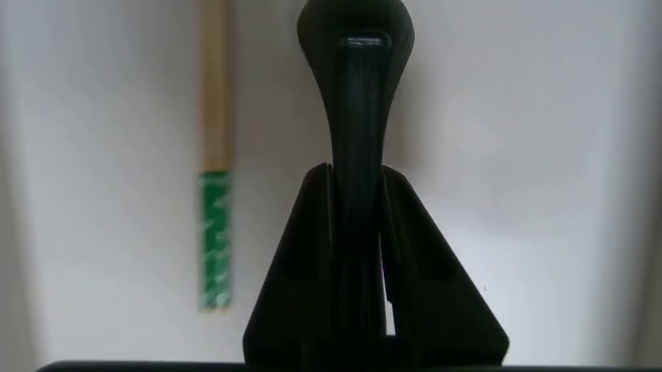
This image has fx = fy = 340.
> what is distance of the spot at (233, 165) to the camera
17.4 centimetres
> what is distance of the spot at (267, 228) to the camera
18.0 centimetres
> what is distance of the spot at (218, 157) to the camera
16.9 centimetres
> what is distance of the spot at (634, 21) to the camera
16.2 centimetres
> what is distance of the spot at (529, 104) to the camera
16.9 centimetres
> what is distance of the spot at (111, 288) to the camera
18.3 centimetres
